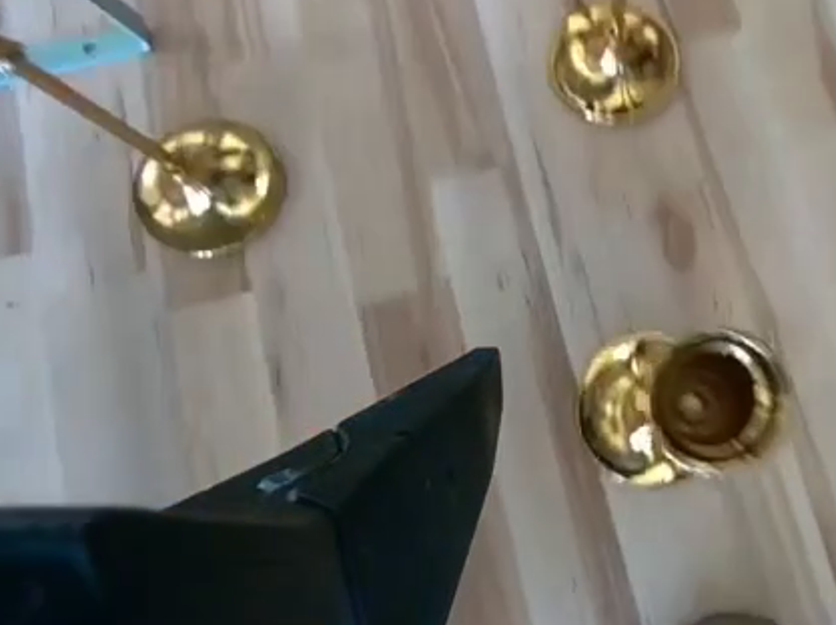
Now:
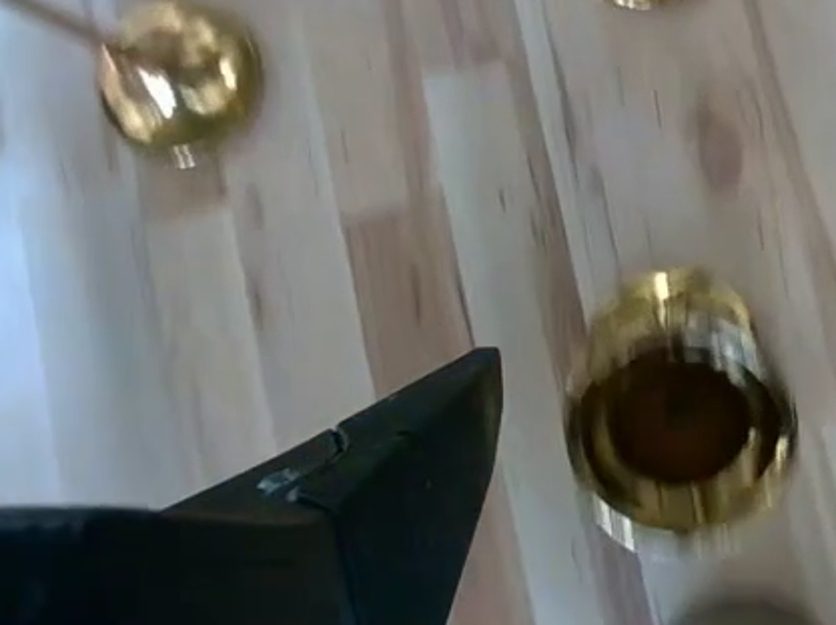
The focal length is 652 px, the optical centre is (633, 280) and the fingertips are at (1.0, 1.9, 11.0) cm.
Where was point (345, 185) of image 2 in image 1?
[361, 275]
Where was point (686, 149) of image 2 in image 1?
[651, 235]
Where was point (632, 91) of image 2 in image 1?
[605, 189]
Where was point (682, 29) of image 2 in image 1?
[642, 140]
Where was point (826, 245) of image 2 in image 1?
[768, 310]
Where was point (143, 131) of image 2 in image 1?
[175, 233]
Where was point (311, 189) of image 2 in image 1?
[329, 278]
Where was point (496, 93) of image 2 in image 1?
[493, 195]
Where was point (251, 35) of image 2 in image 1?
[278, 150]
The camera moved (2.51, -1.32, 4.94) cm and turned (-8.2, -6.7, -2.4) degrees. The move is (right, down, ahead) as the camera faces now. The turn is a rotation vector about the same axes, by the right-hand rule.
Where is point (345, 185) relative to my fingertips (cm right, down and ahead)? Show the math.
Match in image 1: (361, 275)
Lens distortion: small
Corrected for the turn = (361, 275) rotated by (8.2, 6.7, 2.4) degrees = (446, 173)
Shift in x = 446 - 345 = 101 px
Pixels from centre = 446 - 633 = -187 px
Depth = (focal length * move right - pixels from centre * move ahead) / shift = (652 * 2.51 - (-187) * 4.94) / 101 = (1636.52 - (-923.78)) / 101 = 2560.3 / 101 = 25.3 cm
Right of the camera = (x - centre x) * depth / focal length = (345 - 633) * 25.3 / 652 = -11.2 cm
Down from the camera = (y - centre y) * depth / focal length = (185 - 280) * 25.3 / 652 = -3.7 cm
From the fingertips = (right, down, depth) - fingertips = (-11.2, -3.7, 25.3) - (1.0, 1.9, 11.0) = (-12.2, -5.6, 14.3) cm
Would closing now pinch that exact spot? no
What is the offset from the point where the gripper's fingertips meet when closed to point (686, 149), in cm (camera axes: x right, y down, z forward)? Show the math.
Match in image 1: (651, 235)
Lens distortion: small
Corrected for the turn = (651, 235) rotated by (8.2, 6.7, 2.4) degrees = (733, 141)
Shift in x = 733 - 686 = 47 px
Pixels from centre = 733 - 633 = 100 px
Depth = (focal length * move right - pixels from centre * move ahead) / shift = (652 * 2.51 - 100 * 4.94) / 47 = (1636.52 - 494) / 47 = 1142.52 / 47 = 24.3 cm
Right of the camera = (x - centre x) * depth / focal length = (686 - 633) * 24.3 / 652 = 2.0 cm
Down from the camera = (y - centre y) * depth / focal length = (149 - 280) * 24.3 / 652 = -4.9 cm
From the fingertips = (right, down, depth) - fingertips = (2.0, -4.9, 24.3) - (1.0, 1.9, 11.0) = (1.0, -6.8, 13.3) cm
Would closing now pinch that exact spot? no
